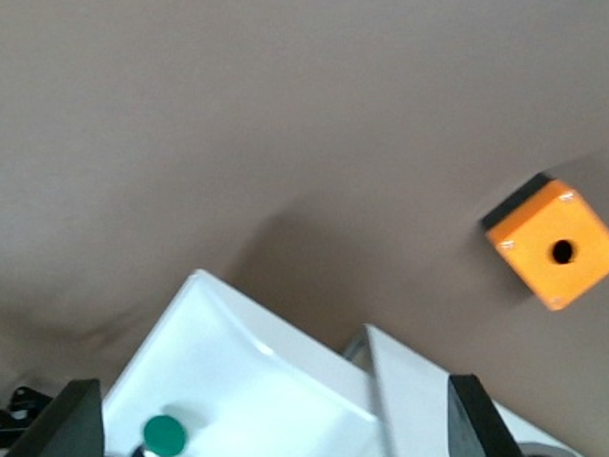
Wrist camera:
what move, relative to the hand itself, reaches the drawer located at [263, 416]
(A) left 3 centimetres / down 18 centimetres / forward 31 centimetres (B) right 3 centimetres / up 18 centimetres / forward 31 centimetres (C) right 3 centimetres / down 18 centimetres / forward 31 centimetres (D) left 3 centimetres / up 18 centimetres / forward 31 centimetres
A
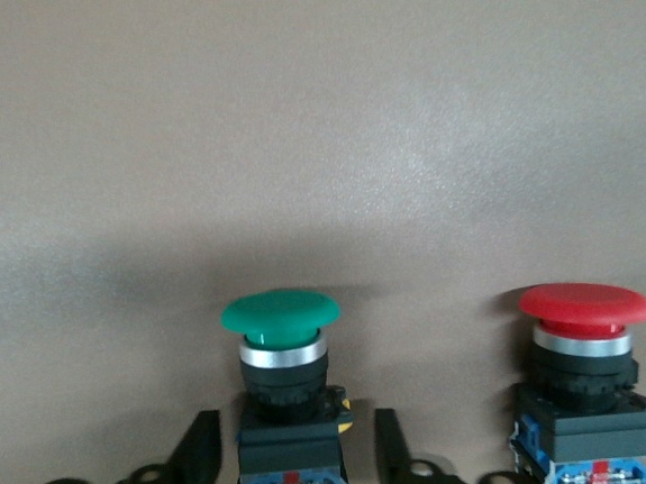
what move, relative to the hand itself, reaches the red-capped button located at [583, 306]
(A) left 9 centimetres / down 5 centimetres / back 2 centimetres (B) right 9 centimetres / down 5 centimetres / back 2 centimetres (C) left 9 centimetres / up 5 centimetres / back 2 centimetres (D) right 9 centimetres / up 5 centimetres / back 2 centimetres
D
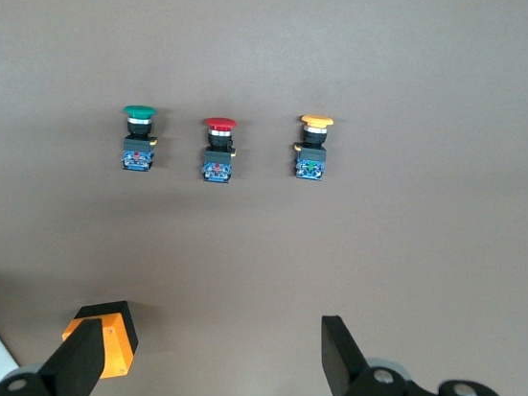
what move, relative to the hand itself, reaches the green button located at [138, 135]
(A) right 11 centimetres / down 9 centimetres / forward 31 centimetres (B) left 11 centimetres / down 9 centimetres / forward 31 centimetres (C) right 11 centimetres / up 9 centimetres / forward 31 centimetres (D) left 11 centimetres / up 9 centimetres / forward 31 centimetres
D
